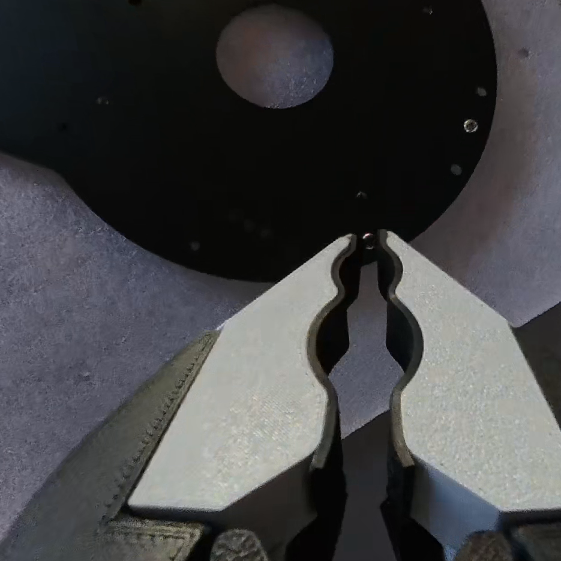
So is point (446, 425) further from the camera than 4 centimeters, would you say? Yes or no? yes
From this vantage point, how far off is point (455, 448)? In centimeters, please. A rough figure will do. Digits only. 7
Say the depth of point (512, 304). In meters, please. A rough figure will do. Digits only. 0.16
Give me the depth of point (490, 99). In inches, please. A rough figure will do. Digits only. 6
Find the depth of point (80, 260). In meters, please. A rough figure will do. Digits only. 0.17
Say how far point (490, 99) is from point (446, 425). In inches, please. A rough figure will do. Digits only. 5
